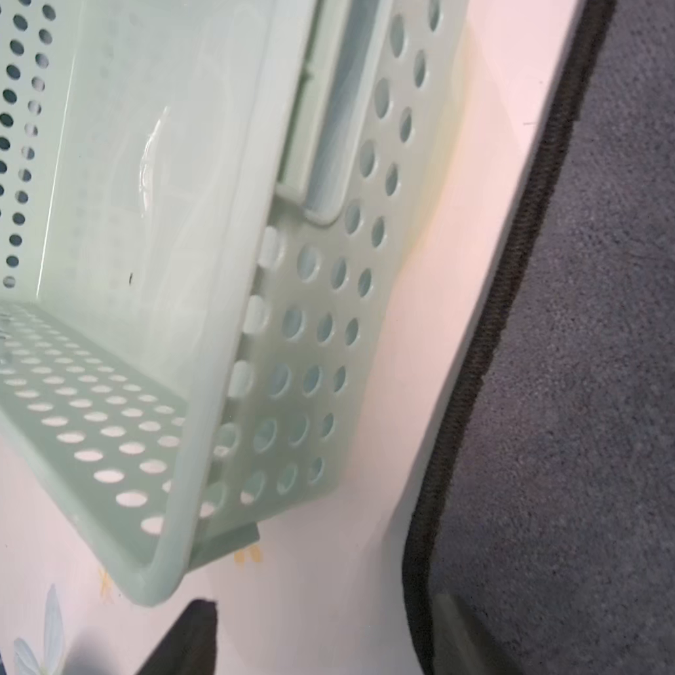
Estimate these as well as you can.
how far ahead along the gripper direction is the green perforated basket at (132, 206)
20 centimetres or so.
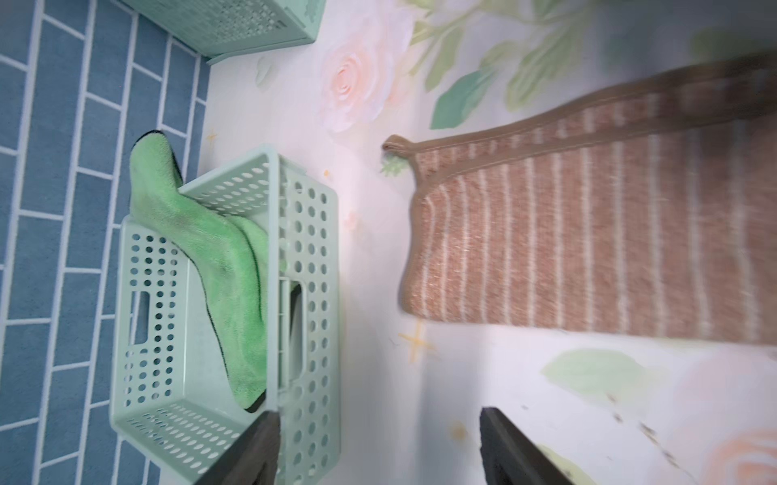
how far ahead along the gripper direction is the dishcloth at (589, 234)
8 centimetres or so.
